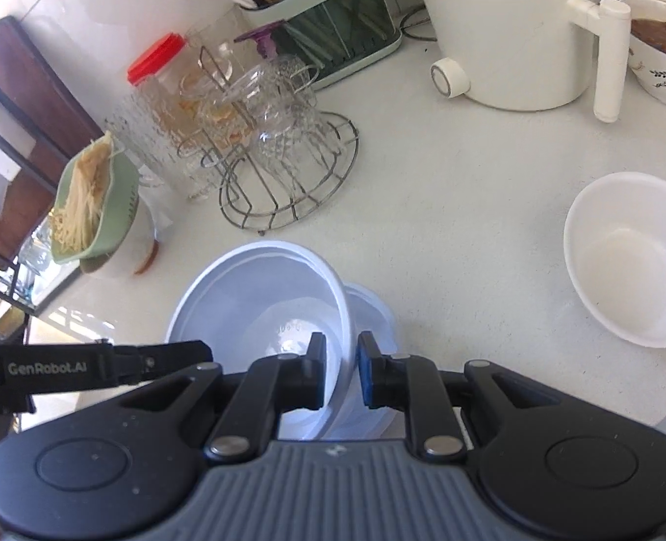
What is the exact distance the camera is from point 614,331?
0.16 metres

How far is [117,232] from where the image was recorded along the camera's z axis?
1.074 ft

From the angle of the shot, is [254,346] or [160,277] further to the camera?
[160,277]

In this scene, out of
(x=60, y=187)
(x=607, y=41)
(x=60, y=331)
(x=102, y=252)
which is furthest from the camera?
(x=60, y=331)

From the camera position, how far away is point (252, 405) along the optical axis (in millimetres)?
73

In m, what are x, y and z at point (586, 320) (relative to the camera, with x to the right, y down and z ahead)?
(0.167, 0.035, 0.195)

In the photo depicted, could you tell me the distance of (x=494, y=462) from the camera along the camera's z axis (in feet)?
0.17

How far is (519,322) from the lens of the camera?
21.6cm

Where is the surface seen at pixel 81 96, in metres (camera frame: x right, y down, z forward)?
(-0.389, -0.261, 0.409)

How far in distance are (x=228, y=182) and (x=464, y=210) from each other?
0.882ft

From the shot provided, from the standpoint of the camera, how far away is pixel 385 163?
32.8 cm

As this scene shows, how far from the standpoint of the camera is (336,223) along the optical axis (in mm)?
318

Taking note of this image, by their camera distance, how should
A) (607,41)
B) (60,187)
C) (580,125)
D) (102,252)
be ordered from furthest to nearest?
(60,187) → (102,252) → (580,125) → (607,41)

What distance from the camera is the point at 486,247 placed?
0.25 m

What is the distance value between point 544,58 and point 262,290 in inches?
11.27

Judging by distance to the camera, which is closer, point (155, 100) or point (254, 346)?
point (254, 346)

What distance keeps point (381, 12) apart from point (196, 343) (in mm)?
433

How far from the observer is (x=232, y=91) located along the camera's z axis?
10.53 inches

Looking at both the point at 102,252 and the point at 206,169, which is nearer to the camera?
the point at 102,252

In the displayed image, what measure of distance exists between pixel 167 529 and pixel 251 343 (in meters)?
0.16

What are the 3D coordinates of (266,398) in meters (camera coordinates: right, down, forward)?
(-0.015, 0.028, 0.076)

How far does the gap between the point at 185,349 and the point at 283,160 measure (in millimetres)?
174

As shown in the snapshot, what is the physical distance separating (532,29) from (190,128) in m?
0.35
